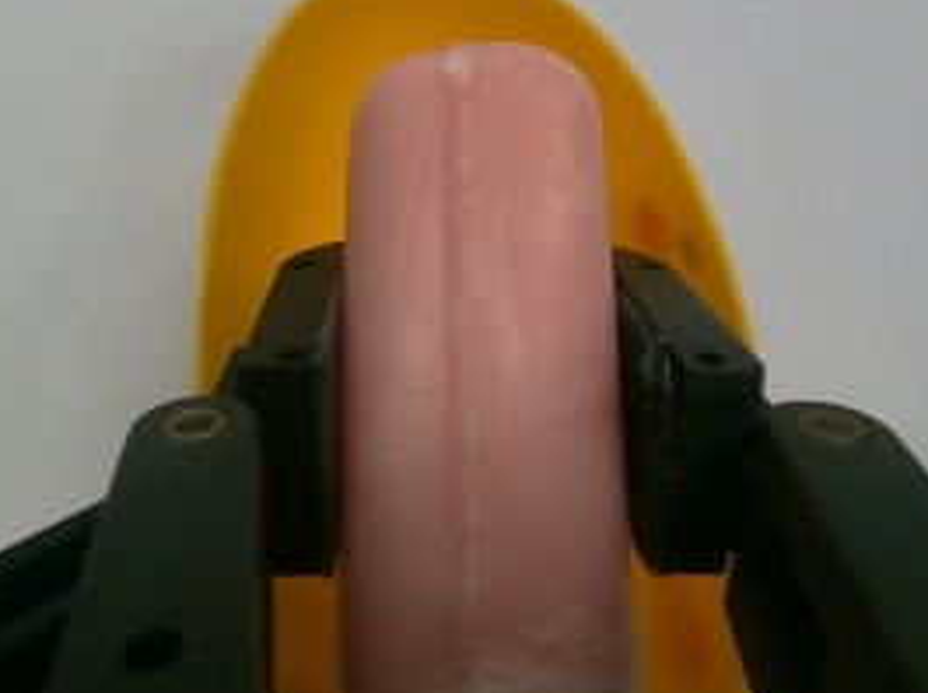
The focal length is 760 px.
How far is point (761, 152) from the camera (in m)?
0.17
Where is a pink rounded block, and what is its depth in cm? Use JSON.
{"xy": [485, 582], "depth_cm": 7.5}
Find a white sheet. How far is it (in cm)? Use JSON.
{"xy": [898, 54], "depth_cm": 17.6}
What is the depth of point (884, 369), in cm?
15.5
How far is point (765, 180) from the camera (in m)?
0.17
